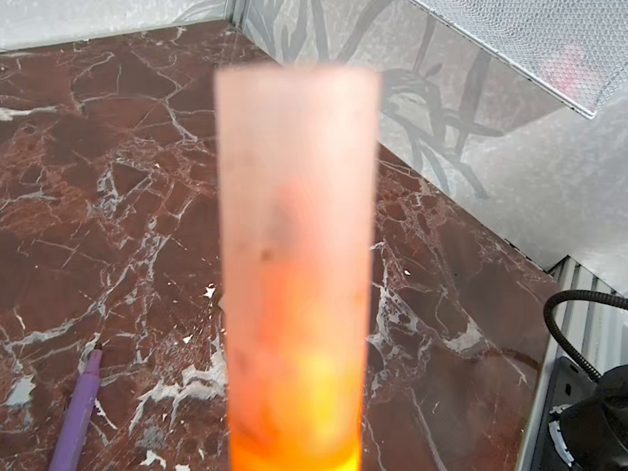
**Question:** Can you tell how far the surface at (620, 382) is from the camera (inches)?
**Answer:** 13.7

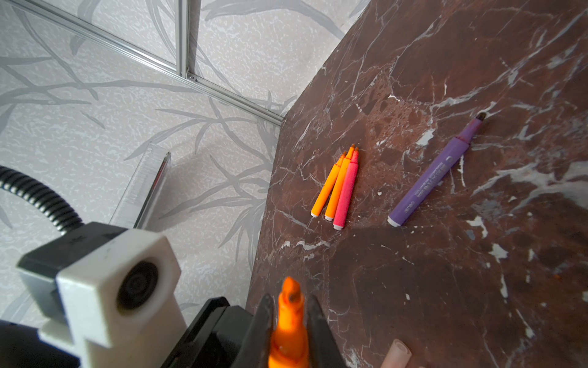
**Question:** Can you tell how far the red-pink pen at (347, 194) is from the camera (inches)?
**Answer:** 12.3

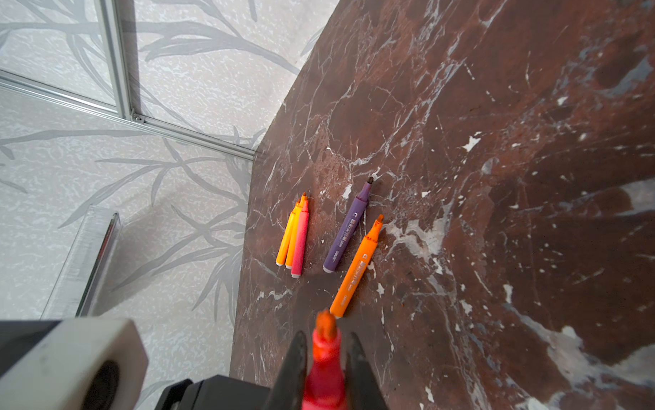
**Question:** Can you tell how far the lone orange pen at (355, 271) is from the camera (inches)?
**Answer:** 10.0

